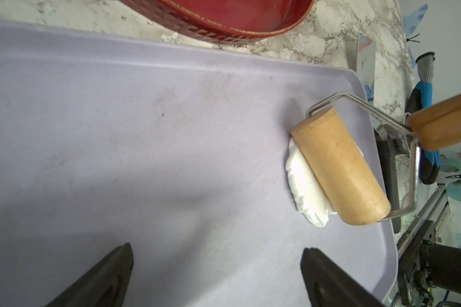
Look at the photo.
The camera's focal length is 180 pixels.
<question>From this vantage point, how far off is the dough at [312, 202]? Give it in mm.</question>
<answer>The camera is 172 millimeters from the dough at [312, 202].</answer>
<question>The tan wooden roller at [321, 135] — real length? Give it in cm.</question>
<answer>Around 9.7 centimeters, longest side.</answer>
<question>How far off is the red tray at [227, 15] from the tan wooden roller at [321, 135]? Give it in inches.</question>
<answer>Somewhere around 4.9 inches.</answer>
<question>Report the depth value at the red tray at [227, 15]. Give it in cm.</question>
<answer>Its depth is about 15.6 centimeters.</answer>
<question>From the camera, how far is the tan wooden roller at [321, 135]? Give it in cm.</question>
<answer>Roughly 15.1 centimeters from the viewpoint.</answer>
